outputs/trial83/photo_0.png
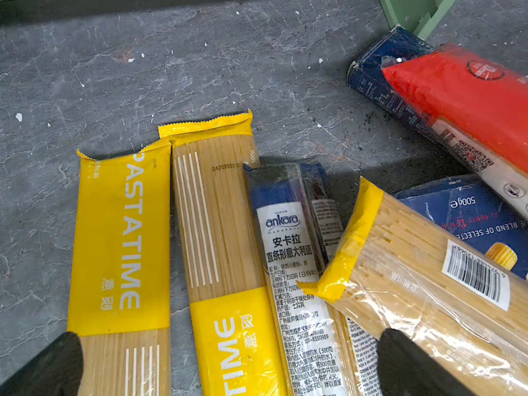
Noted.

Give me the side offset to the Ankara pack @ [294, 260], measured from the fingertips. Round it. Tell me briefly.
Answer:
Roughly 5 centimetres to the right.
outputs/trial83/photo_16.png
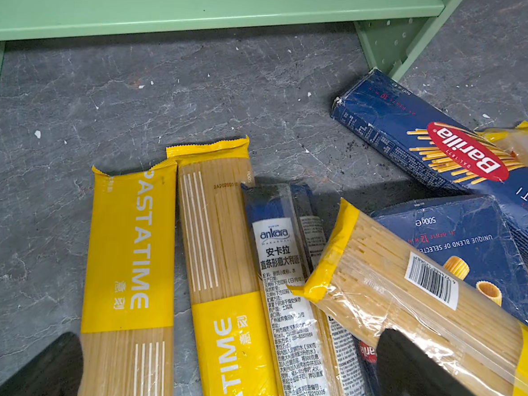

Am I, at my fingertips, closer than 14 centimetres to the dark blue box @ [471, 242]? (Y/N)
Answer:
N
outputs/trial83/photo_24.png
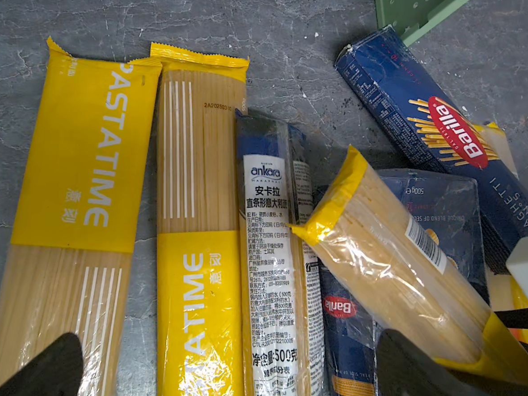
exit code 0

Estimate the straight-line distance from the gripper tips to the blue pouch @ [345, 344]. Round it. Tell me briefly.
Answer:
Around 19 centimetres to the blue pouch @ [345, 344].
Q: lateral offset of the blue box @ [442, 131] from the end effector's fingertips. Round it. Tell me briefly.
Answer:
Looks like 22 centimetres to the right.
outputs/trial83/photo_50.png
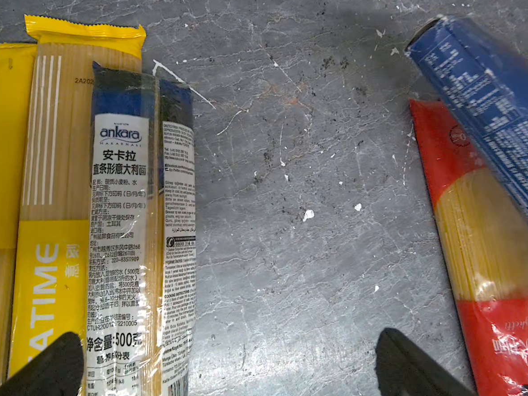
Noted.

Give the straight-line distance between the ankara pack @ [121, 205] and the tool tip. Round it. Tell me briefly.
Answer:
Something like 14 centimetres.
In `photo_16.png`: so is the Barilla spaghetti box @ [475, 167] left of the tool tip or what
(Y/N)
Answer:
N
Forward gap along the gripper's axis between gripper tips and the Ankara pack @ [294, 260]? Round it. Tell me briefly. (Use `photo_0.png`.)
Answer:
About 12 centimetres, forward only.
